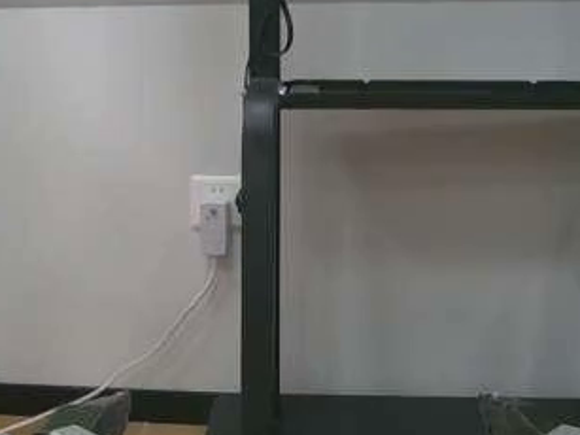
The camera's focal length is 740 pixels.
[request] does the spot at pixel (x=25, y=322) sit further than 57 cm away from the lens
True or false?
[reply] True
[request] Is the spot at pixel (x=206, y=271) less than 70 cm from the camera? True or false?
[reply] False
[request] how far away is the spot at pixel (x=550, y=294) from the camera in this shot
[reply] 116.2 cm
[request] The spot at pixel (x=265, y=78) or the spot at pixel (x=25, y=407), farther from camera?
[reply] The spot at pixel (x=25, y=407)
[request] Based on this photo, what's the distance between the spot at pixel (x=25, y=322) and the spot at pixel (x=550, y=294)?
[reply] 86.3 cm
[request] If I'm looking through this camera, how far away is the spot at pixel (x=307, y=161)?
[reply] 113.6 cm
